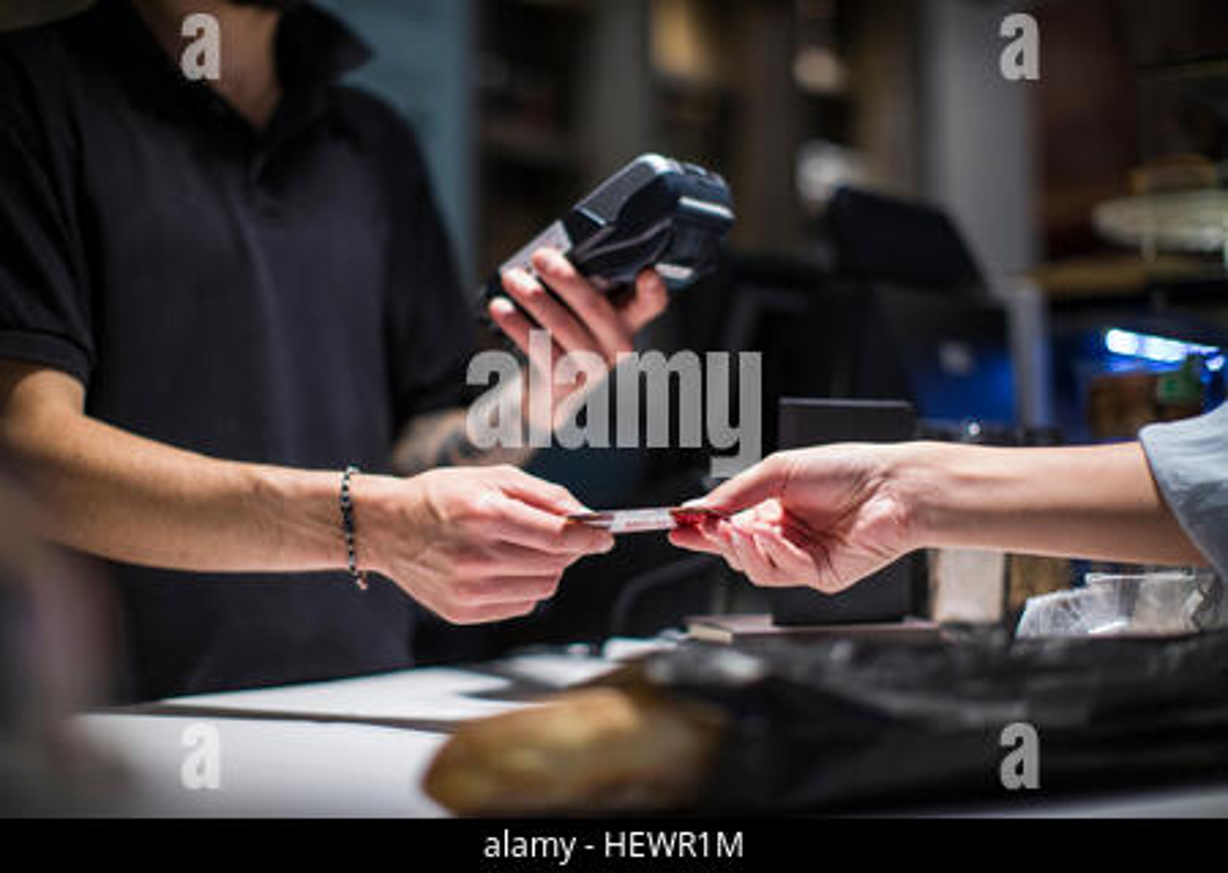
How long is it, the black beaded bracelet at (x=350, y=527)? Roughly is fine.

About 7 cm

How long is the credit card? Roughly is fine.

About 8 cm

